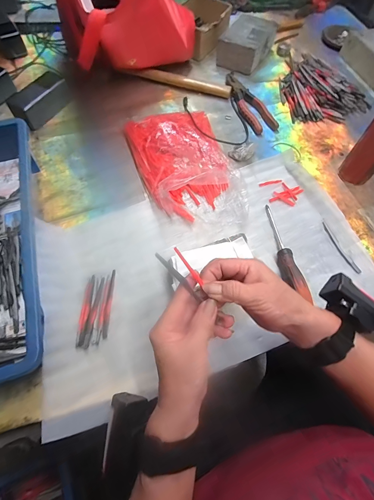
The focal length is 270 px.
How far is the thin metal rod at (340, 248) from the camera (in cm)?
45.6
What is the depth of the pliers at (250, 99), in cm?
61.5
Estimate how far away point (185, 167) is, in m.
0.470
